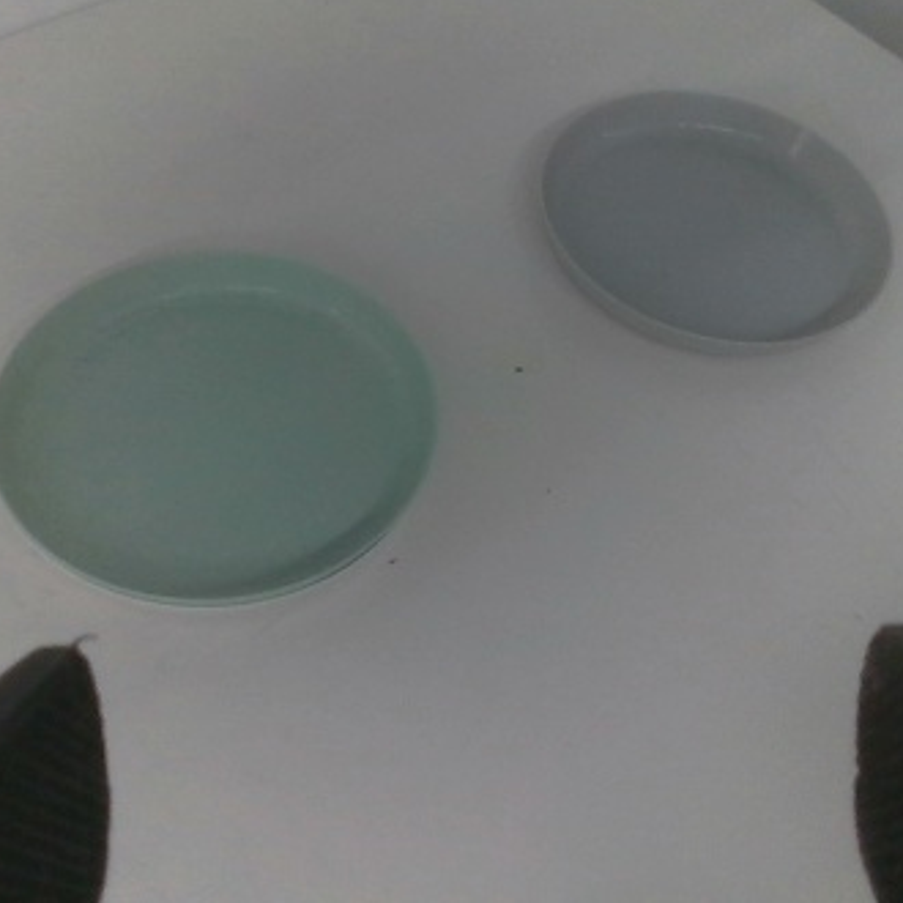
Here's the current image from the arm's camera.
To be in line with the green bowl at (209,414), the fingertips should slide 10.4 cm to the left.
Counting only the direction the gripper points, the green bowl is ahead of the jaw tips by 40.6 cm.
